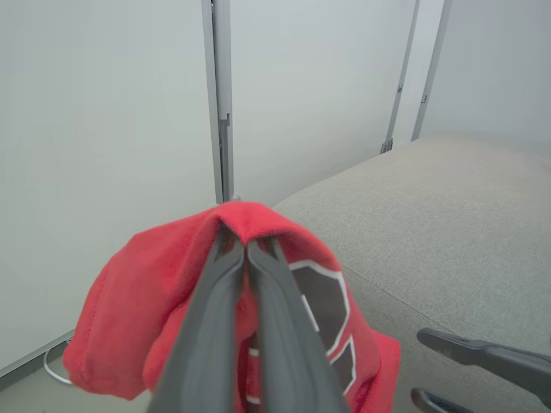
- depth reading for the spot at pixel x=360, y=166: 83.5 centimetres
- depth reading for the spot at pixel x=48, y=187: 49.2 centimetres
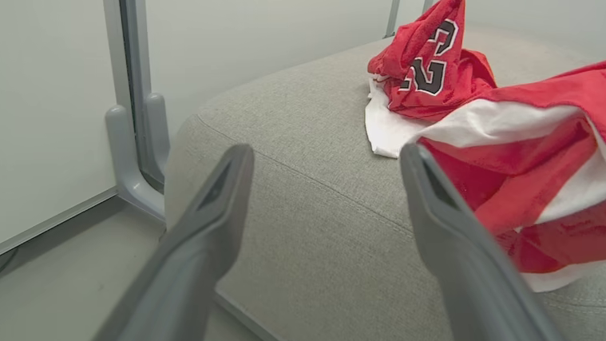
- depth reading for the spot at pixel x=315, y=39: 112.5 centimetres
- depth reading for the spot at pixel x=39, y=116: 61.4 centimetres
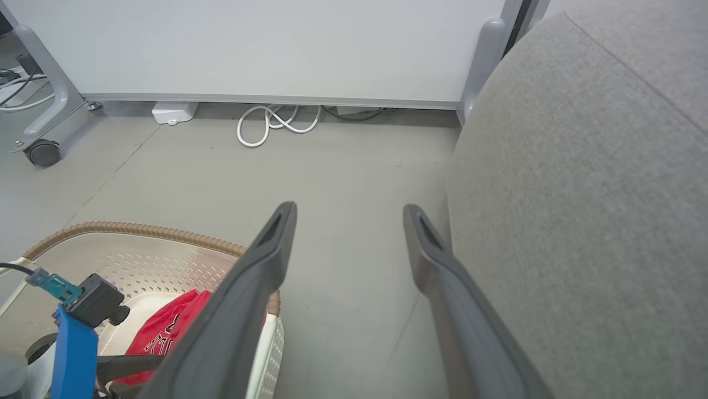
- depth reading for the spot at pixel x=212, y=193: 52.4 centimetres
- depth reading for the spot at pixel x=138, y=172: 56.4 centimetres
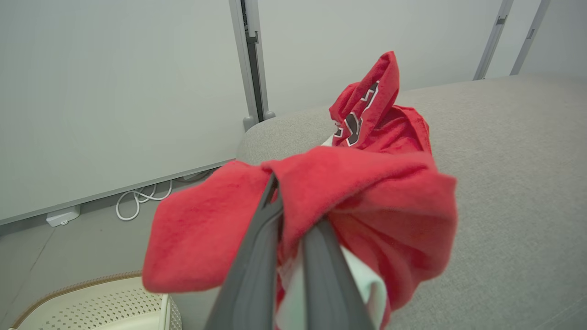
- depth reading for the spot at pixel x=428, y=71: 95.3 centimetres
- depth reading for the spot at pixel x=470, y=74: 104.7 centimetres
